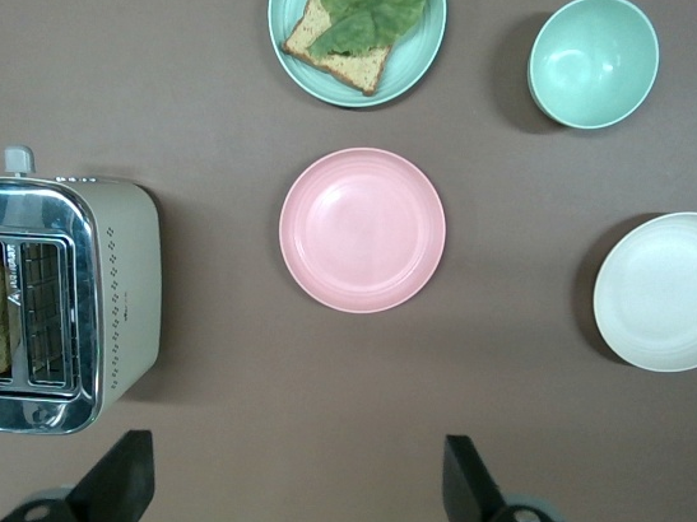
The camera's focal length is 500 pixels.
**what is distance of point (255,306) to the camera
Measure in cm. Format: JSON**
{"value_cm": 62.6}

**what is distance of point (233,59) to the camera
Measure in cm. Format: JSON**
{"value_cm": 58.1}

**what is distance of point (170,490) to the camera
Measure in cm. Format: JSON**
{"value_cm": 66.4}

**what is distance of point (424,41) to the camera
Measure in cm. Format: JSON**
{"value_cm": 56.8}

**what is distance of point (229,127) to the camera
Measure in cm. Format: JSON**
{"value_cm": 59.3}

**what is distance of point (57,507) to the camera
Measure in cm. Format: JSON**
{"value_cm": 10.4}

